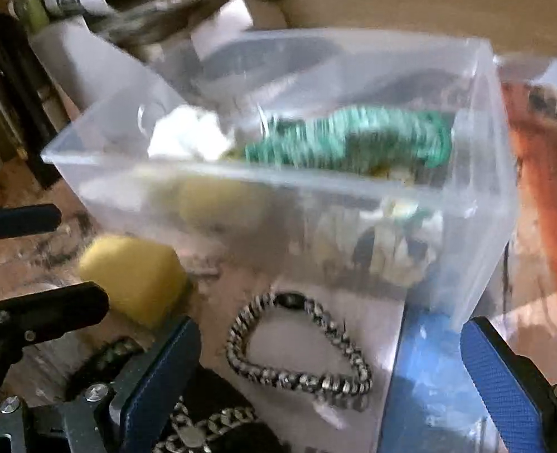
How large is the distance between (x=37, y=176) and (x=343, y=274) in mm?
363

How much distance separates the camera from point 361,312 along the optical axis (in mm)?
149

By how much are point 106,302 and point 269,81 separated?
0.231 m

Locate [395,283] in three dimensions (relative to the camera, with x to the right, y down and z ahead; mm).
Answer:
(48, 24, 136)

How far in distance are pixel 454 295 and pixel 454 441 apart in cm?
6.0

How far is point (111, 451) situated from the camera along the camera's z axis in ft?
0.180

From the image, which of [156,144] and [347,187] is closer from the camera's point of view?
[347,187]

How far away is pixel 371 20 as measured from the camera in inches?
11.35

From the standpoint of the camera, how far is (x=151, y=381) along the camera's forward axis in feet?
0.259

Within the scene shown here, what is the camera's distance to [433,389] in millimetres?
118

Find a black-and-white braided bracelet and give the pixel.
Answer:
(300, 351)

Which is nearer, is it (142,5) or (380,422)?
(380,422)

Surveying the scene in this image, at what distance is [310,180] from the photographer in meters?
0.109

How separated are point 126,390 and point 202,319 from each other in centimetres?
9.3

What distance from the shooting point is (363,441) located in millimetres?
110

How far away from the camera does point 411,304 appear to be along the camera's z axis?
14.5cm

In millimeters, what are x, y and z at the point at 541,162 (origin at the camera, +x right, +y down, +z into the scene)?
(184, -47, 189)

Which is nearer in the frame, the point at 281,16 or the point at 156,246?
the point at 156,246
